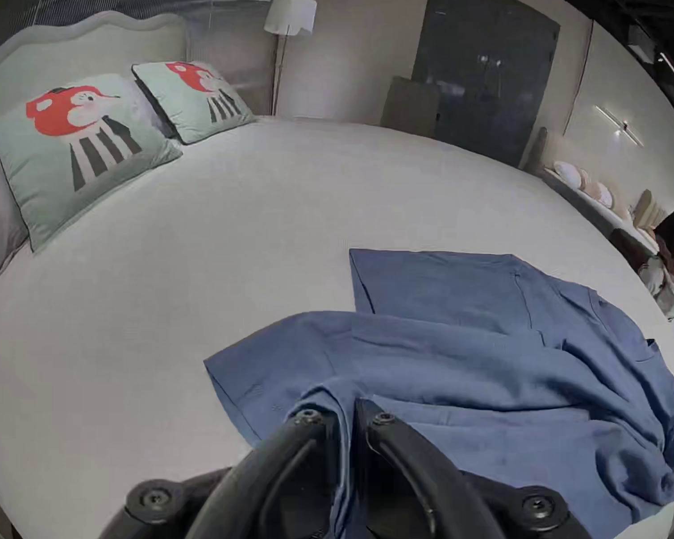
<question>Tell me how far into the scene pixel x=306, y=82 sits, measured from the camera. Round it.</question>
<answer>roughly 83 inches</answer>
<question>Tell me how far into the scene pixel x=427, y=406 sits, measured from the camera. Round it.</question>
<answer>roughly 5 inches</answer>
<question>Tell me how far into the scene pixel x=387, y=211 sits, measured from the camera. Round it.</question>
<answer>roughly 14 inches</answer>
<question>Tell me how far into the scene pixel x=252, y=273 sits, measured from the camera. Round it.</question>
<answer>roughly 9 inches</answer>
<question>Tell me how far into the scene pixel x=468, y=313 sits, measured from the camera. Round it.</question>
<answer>roughly 8 inches</answer>
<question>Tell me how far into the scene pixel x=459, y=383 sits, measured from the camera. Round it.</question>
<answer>roughly 6 inches</answer>
